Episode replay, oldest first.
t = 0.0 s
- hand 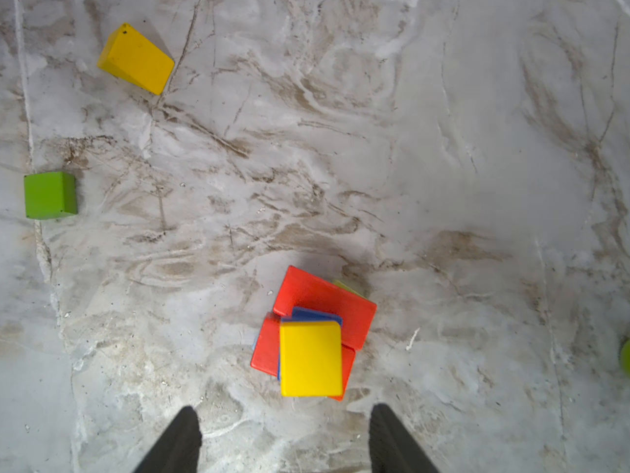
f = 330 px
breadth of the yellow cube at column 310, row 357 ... 2.9 cm
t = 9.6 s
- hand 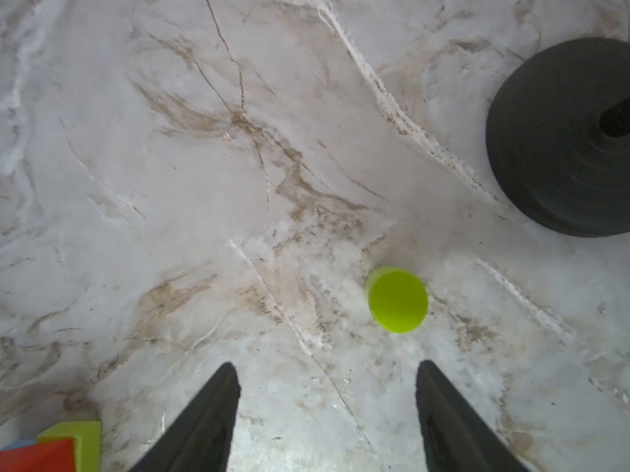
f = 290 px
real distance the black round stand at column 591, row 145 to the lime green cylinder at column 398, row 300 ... 14.0 cm
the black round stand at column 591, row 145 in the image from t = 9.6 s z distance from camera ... 16.4 cm
